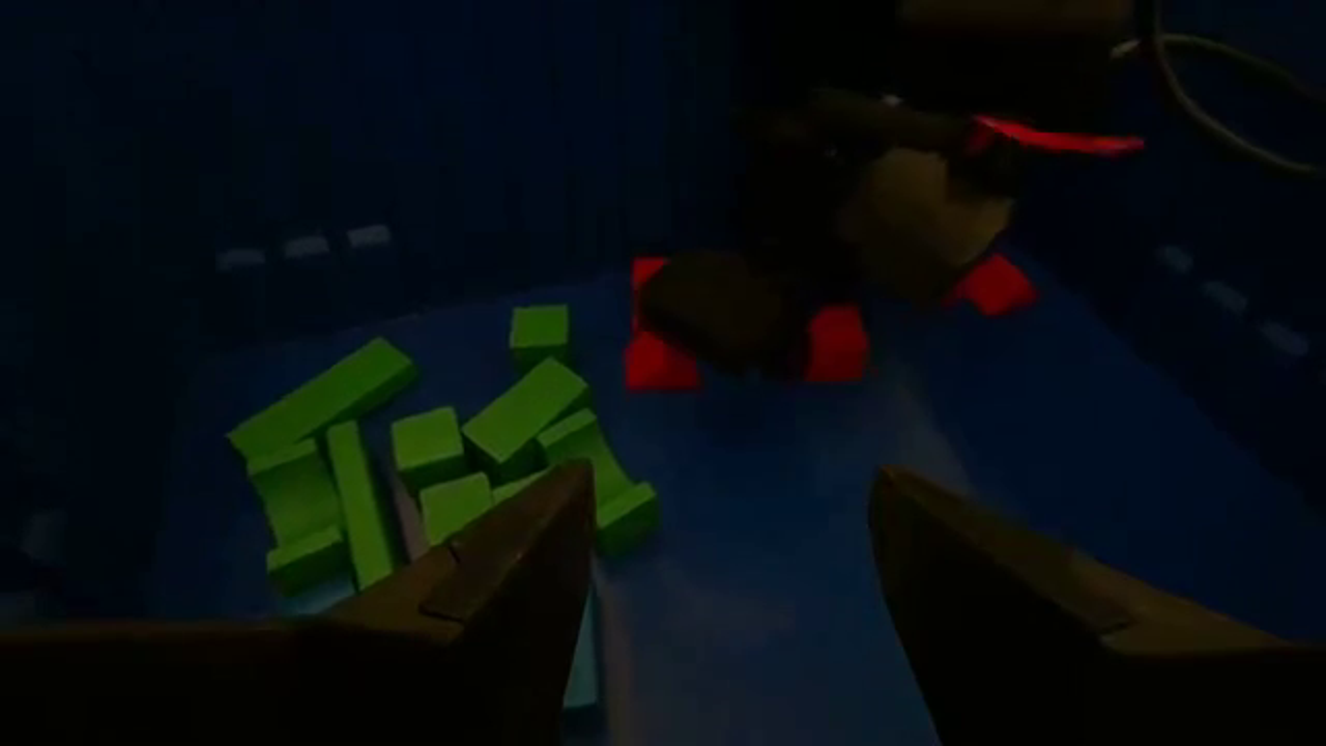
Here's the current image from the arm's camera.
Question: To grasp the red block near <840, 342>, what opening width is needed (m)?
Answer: 0.032 meters wide.

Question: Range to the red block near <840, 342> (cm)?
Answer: The red block near <840, 342> sits about 36.3 centimeters away.

